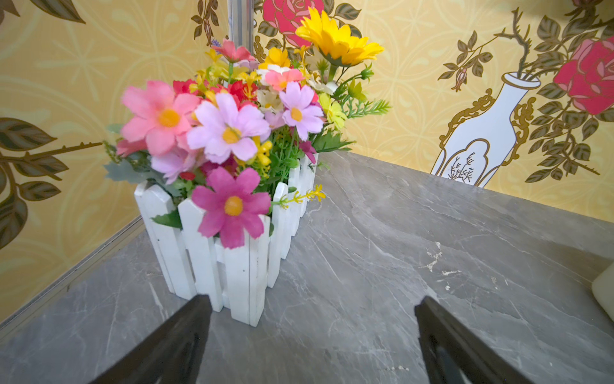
Input: At what distance from the camera does the white picket planter @ column 232, row 276 appear?
Output: 15.9 cm.
Input: Compute the depth of the spot at pixel column 362, row 339 in camera coordinates.
Output: 19.8 cm.
Input: How far away does the spot at pixel column 277, row 338 sit from the point where this was shot?
Output: 18.8 cm.
